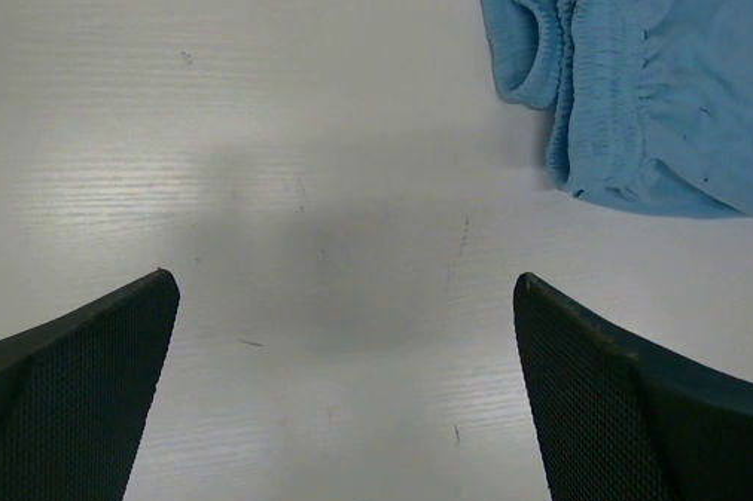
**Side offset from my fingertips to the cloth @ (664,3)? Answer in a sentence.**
The TCP must translate sideways to align with the cloth @ (664,3), by 18.1 centimetres right.

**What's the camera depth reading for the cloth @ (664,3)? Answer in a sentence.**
Along the camera's viewing axis, the cloth @ (664,3) is 34.2 centimetres out.

